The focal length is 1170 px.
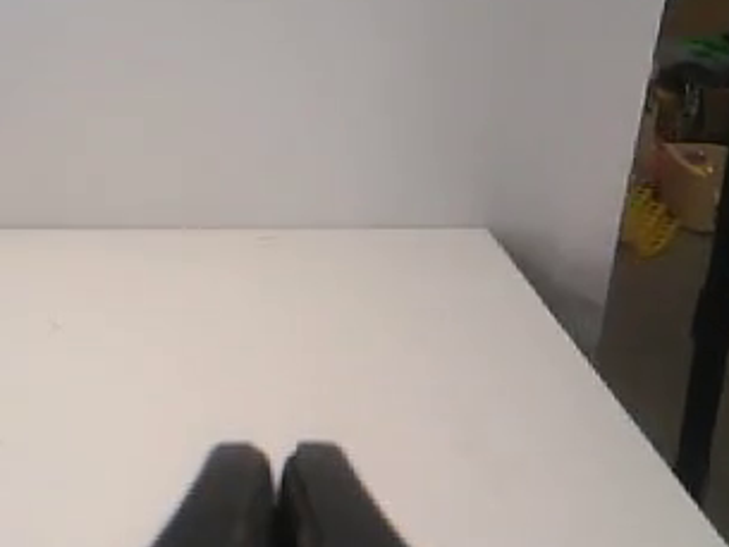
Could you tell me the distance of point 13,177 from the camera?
27.96 inches

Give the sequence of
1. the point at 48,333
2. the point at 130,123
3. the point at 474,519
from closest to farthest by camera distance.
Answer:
1. the point at 474,519
2. the point at 48,333
3. the point at 130,123

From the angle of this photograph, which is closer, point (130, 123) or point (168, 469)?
point (168, 469)

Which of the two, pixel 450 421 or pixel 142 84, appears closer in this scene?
pixel 450 421

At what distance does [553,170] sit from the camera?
0.78m

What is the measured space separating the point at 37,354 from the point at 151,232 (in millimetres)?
170

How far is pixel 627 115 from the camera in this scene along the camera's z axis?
769 millimetres

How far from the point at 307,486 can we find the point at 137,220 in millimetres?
653

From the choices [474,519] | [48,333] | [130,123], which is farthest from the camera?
[130,123]

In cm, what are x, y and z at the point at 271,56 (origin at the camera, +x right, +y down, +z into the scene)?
(-5.6, -13.1, 70.5)

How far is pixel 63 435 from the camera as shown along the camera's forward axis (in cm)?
52.0

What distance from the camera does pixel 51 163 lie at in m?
0.71

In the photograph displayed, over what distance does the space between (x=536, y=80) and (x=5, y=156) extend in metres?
0.33

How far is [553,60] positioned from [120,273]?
29.6cm

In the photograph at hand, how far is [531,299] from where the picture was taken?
2.309ft

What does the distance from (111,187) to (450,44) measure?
22.7 centimetres

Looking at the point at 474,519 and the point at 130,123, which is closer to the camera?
the point at 474,519

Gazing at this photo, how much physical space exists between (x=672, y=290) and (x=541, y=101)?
1.94m

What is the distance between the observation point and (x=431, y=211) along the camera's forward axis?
2.549 feet

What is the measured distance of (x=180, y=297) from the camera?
660 millimetres

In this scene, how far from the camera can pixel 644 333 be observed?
94.39 inches

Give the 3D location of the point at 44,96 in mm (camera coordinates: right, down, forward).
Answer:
(-191, -106, 689)

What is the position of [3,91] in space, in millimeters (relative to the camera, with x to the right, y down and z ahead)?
(-214, -108, 683)
